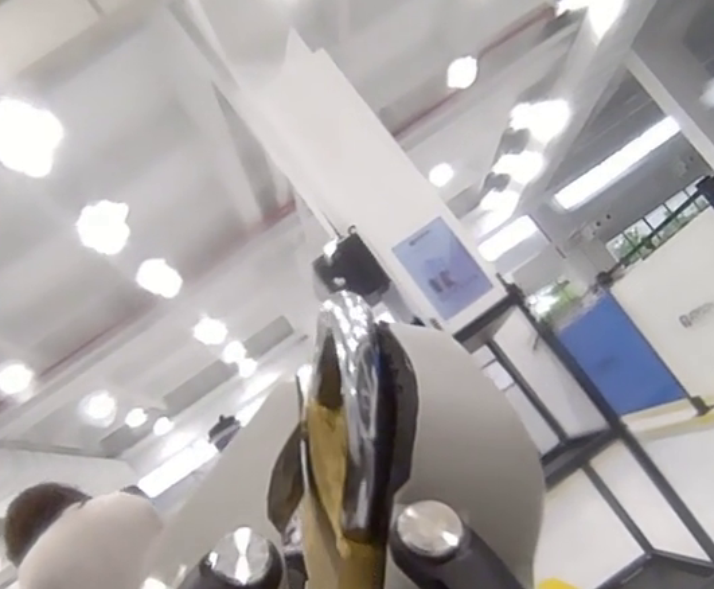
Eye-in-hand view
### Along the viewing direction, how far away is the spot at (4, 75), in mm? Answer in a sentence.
The spot at (4, 75) appears at a camera distance of 3089 mm.

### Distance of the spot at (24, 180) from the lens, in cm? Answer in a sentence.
The spot at (24, 180) has a depth from the camera of 412.4 cm.

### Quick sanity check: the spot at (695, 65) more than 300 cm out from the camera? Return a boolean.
true

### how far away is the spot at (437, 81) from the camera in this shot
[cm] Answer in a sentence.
The estimated depth of the spot at (437, 81) from the camera is 565.5 cm.

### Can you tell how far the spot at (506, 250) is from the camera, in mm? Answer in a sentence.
Looking through the camera, the spot at (506, 250) is about 6938 mm away.

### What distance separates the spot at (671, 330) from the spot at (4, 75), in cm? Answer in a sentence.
The distance of the spot at (671, 330) from the spot at (4, 75) is about 377.6 cm.

